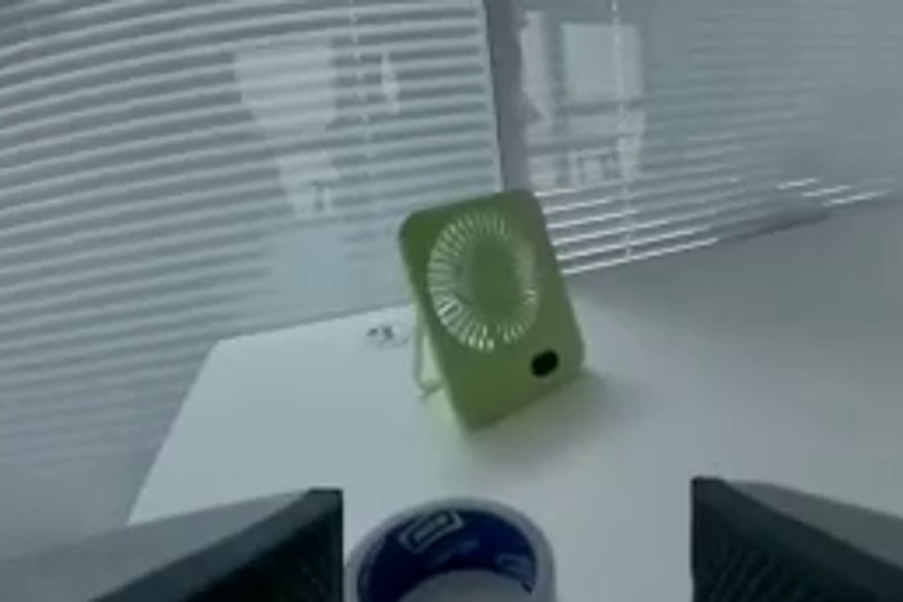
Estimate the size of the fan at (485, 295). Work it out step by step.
Physical size ≈ 15.6 cm
Edges: (462, 202), (514, 409)
Apparent size = √((514 - 462)² + (409 - 202)²) = 213 px
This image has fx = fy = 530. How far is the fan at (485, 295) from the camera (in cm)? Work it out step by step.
Depth = focal length · physical size / apparent size = 530 · 15.6 / 213 = 38.8 cm
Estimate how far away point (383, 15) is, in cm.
47.2
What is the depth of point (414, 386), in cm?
42.5
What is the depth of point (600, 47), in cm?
55.9
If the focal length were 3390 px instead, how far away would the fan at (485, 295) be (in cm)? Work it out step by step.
Depth = focal length · physical size / apparent size = 3390 · 15.6 / 213 = 248.3 cm
